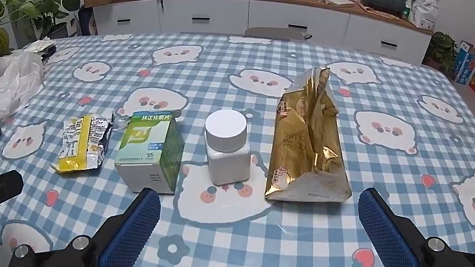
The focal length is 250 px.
If the arm is centered on the gold foil pouch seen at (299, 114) and needs to be centered on the white plastic bottle seen at (225, 127), does it move right or left in the camera view? Left.
If the white plastic bottle seen at (225, 127) were pushed directly away from the gold foil pouch, would it move to the left or right in the image? Left.
If the gold foil pouch and the white plastic bottle seen at (225, 127) were towed in a line straight toward the camera, would the white plastic bottle seen at (225, 127) be in front? Yes.
